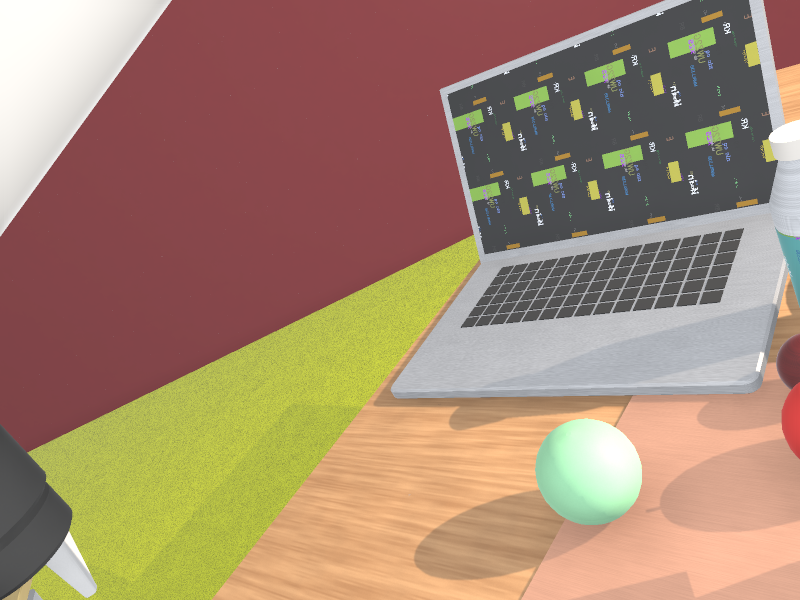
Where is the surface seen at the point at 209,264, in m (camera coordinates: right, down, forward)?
(-0.902, -0.168, 3.296)

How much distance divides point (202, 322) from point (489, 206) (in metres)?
2.83

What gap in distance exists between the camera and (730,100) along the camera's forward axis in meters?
0.63

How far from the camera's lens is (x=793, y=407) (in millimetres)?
390

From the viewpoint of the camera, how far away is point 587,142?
2.379 ft

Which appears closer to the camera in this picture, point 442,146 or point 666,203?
point 666,203

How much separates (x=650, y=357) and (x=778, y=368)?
10.7 centimetres

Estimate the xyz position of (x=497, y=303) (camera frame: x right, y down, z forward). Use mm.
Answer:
(104, 4, 743)

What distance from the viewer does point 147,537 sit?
94.86 inches

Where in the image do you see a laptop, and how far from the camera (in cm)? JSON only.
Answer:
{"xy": [617, 214], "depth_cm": 72.4}

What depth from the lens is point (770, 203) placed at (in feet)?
1.52

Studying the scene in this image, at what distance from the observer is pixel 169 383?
11.737 feet

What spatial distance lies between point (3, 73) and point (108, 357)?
3.58 m

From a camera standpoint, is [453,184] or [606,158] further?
[453,184]

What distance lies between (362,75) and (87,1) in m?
2.85

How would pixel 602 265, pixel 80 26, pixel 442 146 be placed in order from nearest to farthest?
pixel 80 26, pixel 602 265, pixel 442 146

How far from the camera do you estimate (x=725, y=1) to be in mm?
613

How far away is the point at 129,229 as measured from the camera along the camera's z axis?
10.549ft
